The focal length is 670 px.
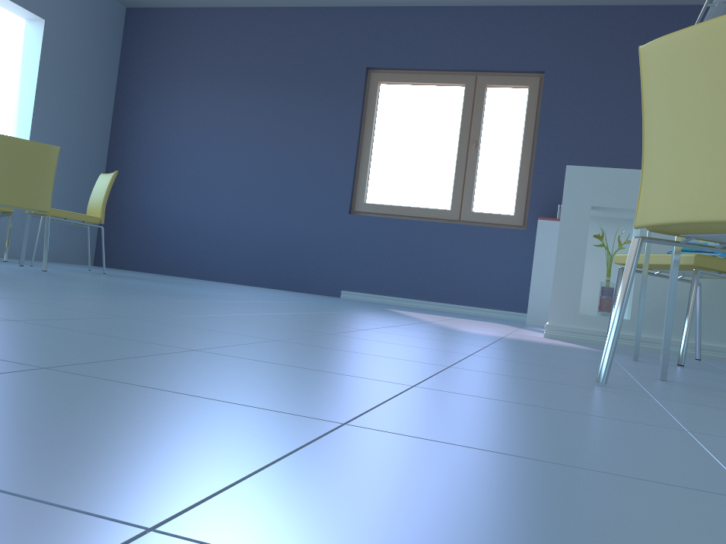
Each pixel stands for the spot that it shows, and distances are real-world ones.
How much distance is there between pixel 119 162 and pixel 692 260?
5444 mm

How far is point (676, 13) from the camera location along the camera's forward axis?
16.6 ft

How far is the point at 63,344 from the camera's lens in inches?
41.1

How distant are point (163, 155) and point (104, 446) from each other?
20.0 feet

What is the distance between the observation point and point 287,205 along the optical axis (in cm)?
588

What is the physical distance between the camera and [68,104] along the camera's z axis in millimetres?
5861

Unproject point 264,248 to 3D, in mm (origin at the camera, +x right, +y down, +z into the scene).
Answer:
(-866, -207, 5921)

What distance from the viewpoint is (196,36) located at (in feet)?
20.4

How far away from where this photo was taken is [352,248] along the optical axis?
569 cm

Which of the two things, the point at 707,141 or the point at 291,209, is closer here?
the point at 707,141

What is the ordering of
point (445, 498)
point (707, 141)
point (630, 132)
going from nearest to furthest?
point (445, 498), point (707, 141), point (630, 132)

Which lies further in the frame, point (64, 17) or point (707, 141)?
point (64, 17)

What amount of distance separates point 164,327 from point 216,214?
471cm

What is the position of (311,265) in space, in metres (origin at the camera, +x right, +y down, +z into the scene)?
(-0.44, -0.05, 5.79)

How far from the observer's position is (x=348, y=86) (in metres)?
5.77

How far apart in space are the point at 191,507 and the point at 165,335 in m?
0.95

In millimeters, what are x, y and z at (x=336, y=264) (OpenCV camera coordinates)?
(-223, -65, 5725)

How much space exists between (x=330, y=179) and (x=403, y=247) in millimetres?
876

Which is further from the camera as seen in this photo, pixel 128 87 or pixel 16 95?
pixel 128 87

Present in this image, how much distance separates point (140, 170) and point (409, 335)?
4837 millimetres

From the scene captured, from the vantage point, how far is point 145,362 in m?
0.96

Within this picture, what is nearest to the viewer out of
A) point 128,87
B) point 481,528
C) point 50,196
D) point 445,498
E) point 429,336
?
point 481,528

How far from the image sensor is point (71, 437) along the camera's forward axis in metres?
0.54
